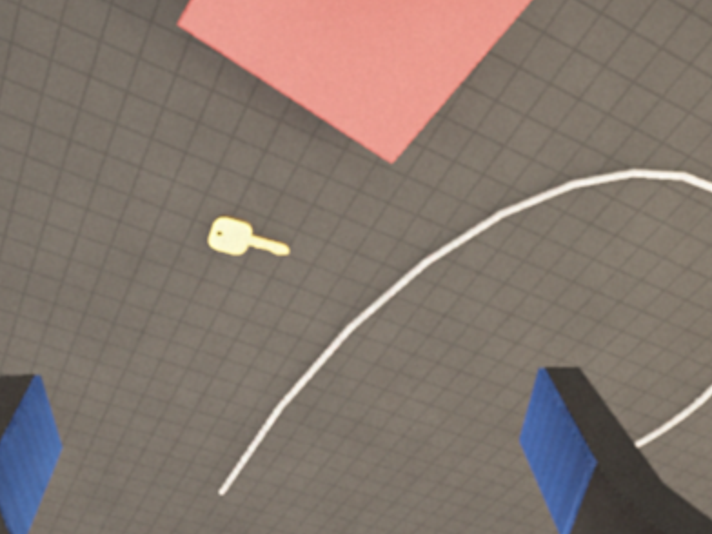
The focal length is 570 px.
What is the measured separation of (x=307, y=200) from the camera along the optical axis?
0.982ft

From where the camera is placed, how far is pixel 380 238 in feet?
1.05

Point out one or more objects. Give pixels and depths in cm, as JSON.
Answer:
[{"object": "key", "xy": [240, 237], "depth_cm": 30.4}]

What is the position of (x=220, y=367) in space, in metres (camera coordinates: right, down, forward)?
(-0.088, 0.064, 0.367)

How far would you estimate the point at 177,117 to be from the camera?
0.26 m

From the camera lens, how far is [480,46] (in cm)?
23.8

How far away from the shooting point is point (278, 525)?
1.573 ft

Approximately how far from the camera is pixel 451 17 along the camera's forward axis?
0.753ft

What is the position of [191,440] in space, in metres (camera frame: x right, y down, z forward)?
(-0.118, 0.122, 0.407)

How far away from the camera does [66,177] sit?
0.902 ft

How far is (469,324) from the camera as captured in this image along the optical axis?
1.198 ft
